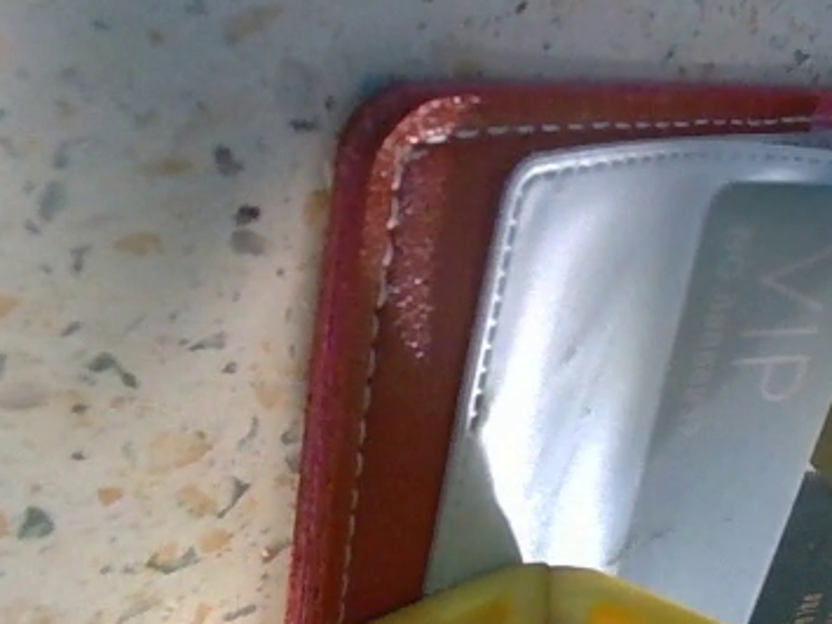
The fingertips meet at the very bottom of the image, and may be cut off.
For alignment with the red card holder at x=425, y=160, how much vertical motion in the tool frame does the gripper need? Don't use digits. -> Two inches up.
